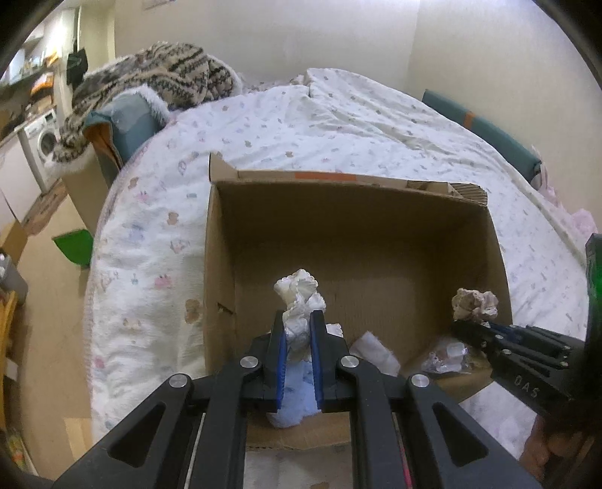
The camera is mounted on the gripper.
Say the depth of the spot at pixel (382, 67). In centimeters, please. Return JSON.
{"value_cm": 118.2}
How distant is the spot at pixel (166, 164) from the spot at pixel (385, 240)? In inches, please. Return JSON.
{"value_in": 14.9}
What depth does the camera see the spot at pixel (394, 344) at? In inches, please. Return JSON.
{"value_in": 9.0}
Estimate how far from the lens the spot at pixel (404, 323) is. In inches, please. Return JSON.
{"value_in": 9.5}
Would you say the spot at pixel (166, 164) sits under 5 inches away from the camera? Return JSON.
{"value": false}
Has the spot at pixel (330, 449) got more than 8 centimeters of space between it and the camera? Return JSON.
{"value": true}
